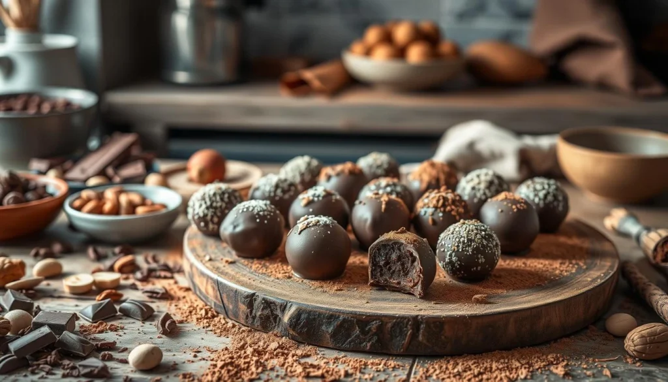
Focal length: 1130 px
Prompt: How far is the chocolate bar piece at [103, 157] to the blurred bowl in background at [401, 72]? Reply in plain English.
Response: ~0.413 meters

Prompt: How far does the camera sit from the blurred bowl in background at [401, 72]? Reply in plain English.
Response: I'd estimate 1.223 meters.

Prompt: Between the white cloth at [498, 151] and the bowl of nuts at [122, 211], how far is it? Reply in plain English.
Response: About 0.330 meters, straight-line.

Prompt: Need the bowl of nuts at [122, 211]'s length. Reply in plain English.
Response: Approximately 0.081 meters.

